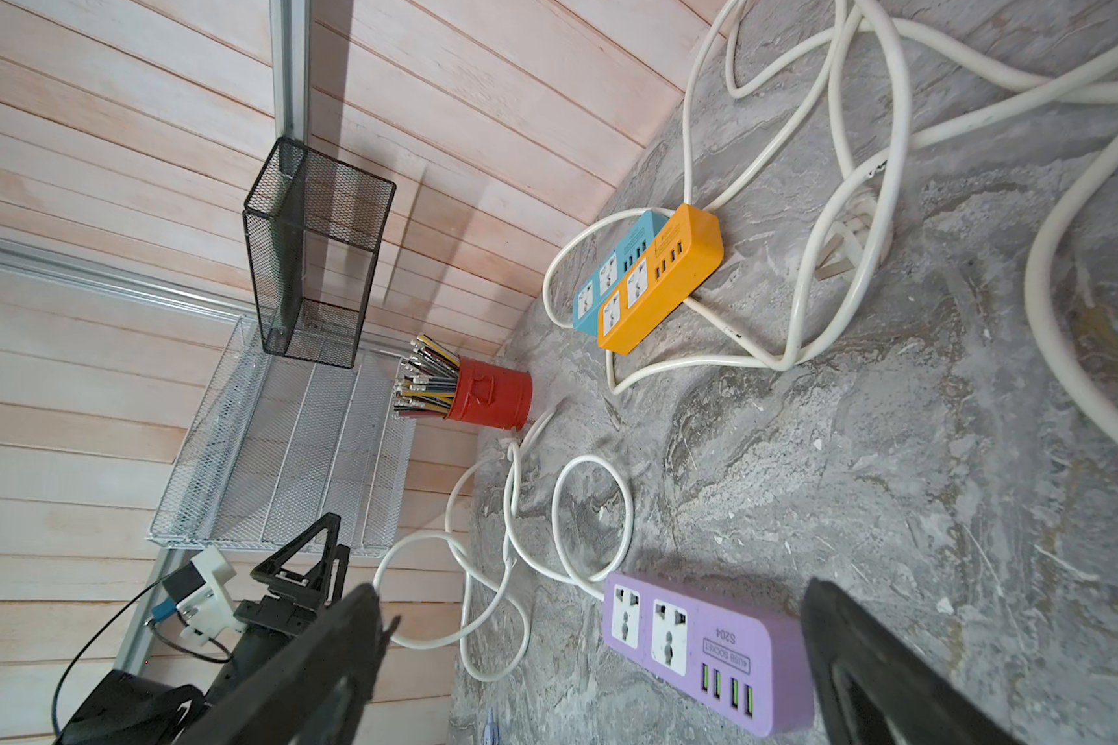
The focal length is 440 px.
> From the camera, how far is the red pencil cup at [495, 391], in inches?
Around 25.6 in.
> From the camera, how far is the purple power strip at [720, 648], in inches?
Around 9.7 in.
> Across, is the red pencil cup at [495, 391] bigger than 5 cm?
Yes.
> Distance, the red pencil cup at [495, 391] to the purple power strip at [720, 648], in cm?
Around 47.4 cm.
